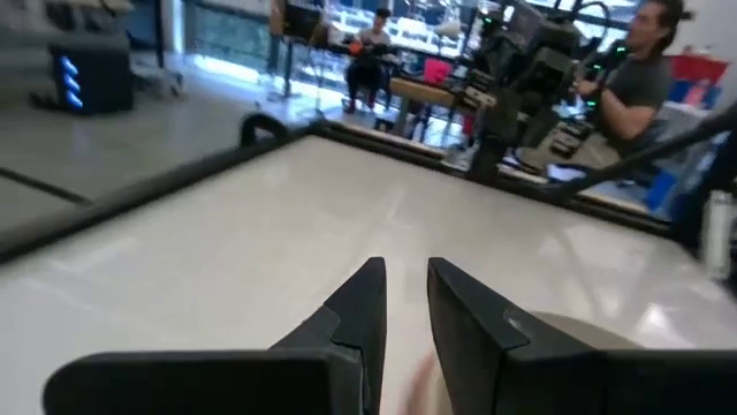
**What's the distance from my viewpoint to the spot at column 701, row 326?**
Approx. 0.427 metres.

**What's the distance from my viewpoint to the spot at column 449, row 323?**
Approx. 0.083 metres.

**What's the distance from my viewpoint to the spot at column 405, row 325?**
Approx. 0.315 metres.

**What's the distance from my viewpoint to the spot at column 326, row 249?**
Approx. 0.396 metres.

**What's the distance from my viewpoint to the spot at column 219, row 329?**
Approx. 0.275 metres.

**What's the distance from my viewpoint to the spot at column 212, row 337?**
Approx. 0.268 metres.

